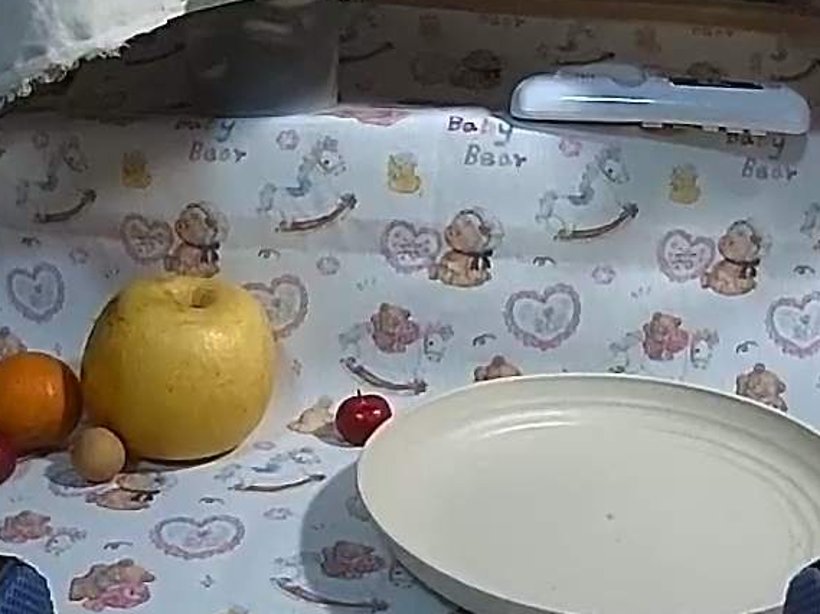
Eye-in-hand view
### Confirm or deny: the big yellow fruit seen at (183, 352) is wider than 5 cm.
Yes

### Tell me the distance from the camera to the plate seen at (567, 508). Use cm.
The plate seen at (567, 508) appears at a camera distance of 33.3 cm.

